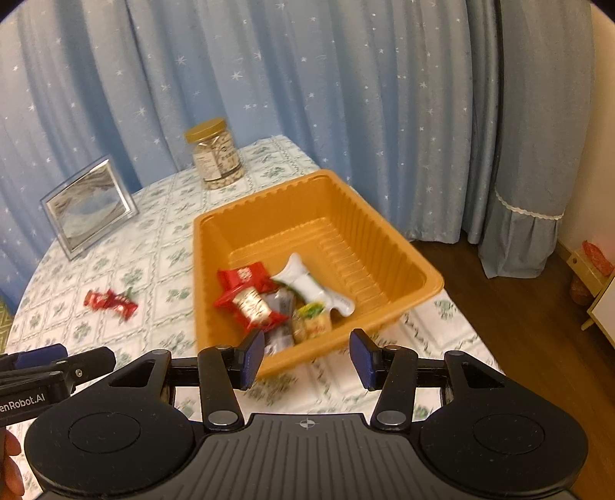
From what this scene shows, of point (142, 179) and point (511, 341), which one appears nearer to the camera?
point (142, 179)

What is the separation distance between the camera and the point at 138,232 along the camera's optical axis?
53.8 centimetres

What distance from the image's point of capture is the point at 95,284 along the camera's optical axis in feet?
1.430

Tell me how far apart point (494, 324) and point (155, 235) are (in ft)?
4.085

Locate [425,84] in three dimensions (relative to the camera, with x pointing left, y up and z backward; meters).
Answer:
(-0.462, 0.707, -0.883)

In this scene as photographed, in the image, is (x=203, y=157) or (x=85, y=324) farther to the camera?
(x=203, y=157)

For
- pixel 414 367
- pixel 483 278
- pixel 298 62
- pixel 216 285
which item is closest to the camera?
pixel 414 367

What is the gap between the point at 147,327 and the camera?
1.122 ft

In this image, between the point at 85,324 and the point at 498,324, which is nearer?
the point at 85,324

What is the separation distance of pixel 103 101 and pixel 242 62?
452 millimetres

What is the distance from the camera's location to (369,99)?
77.4 cm

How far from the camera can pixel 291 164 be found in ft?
1.950

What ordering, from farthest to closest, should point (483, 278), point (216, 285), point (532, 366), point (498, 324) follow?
point (483, 278) > point (498, 324) > point (532, 366) > point (216, 285)

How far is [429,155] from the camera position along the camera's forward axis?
1.090m

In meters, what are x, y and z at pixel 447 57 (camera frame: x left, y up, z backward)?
(-0.531, 0.789, -0.774)

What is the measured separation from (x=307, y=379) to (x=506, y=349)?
3.526ft

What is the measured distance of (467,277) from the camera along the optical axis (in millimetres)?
1216

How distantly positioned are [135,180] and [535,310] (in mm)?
1668

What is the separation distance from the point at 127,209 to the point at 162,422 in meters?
0.669

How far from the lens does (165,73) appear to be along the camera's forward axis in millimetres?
590

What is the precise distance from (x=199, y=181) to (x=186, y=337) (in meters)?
0.467

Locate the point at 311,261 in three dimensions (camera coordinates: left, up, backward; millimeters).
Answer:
(-6, 7, -373)

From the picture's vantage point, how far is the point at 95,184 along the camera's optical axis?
514 mm
